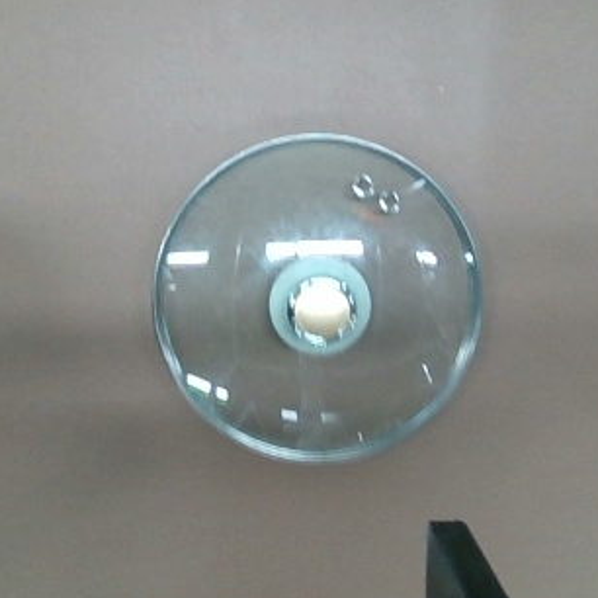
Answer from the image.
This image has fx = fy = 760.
Say the depth of the lid at (319, 292). Give it in inches. Answer: 20.1 inches
How wide should I open the fingers to get around the lid at (319, 292), in inches? Answer: 9.4 inches
